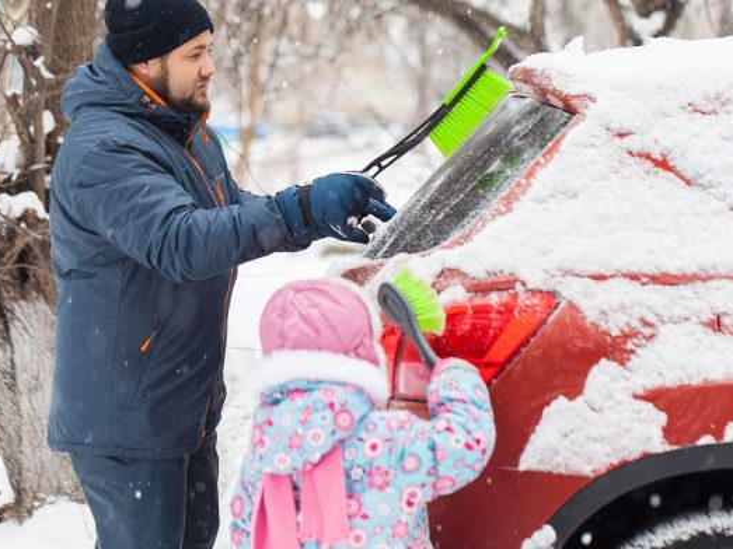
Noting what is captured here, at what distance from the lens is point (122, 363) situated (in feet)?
8.24

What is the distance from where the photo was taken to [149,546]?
2594 millimetres

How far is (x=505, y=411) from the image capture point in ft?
7.17

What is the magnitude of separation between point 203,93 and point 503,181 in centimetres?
90

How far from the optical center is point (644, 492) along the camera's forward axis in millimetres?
2229

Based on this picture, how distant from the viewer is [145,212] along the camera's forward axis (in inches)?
90.7

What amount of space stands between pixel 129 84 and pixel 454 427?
1275mm

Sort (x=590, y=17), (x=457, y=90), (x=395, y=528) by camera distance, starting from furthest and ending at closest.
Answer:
1. (x=590, y=17)
2. (x=457, y=90)
3. (x=395, y=528)

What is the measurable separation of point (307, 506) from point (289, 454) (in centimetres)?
13

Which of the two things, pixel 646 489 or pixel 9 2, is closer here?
pixel 646 489

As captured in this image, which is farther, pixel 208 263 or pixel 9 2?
pixel 9 2

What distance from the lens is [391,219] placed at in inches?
112

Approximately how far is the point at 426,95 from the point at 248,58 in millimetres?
4896

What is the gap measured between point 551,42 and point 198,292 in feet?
17.2

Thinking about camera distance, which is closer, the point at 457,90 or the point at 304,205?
the point at 304,205

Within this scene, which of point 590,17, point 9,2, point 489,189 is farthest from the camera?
point 590,17

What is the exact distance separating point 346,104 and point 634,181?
12354 millimetres

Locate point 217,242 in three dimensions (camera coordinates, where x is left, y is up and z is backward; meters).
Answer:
(0.35, 0.07, -2.26)

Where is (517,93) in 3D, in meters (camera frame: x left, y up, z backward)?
(-0.44, 0.53, -2.79)

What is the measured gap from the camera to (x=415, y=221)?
2669 mm

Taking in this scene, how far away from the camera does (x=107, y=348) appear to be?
251 cm

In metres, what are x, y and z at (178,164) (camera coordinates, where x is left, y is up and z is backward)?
(0.51, 0.30, -2.61)

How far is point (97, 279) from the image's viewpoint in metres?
2.53
